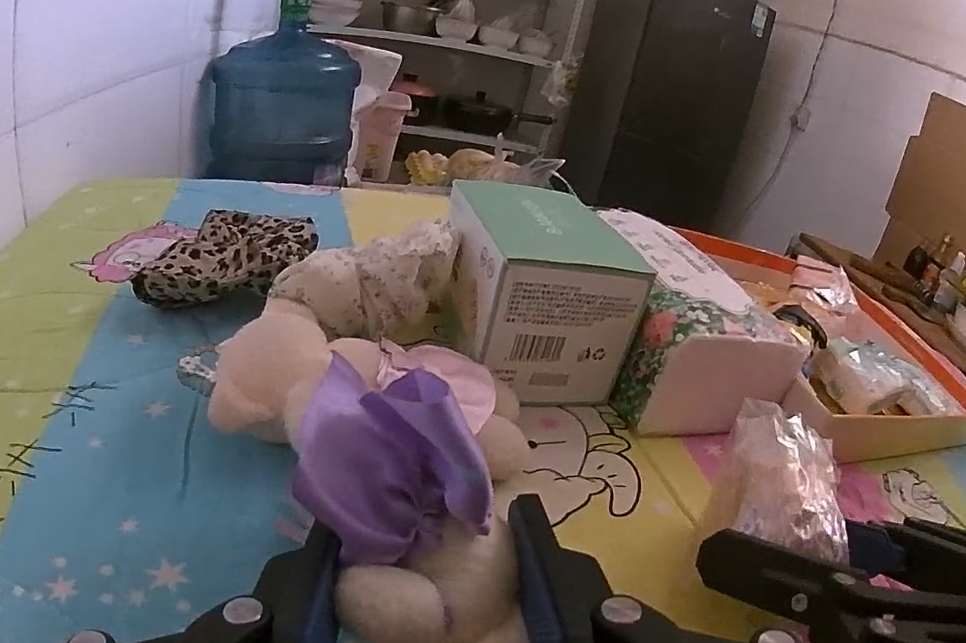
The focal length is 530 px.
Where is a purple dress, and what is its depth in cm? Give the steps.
Pixel: (393, 452)
Edges: (292, 486), (466, 422)
Size in the image = √((466 − 292)² + (486 − 422)²) = 185 px
Real size ≈ 3.5 cm
Depth = focal length × real size ÷ size in the image = 530 × 3.5 ÷ 185 = 10.0 cm
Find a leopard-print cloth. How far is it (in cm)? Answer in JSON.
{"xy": [225, 262], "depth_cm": 22.4}
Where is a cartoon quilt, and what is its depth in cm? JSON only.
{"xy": [9, 461], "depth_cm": 14.0}
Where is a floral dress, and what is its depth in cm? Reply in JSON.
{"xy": [371, 280], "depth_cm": 19.1}
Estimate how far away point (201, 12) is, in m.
0.61
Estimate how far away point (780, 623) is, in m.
0.14
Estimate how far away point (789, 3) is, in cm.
143.3
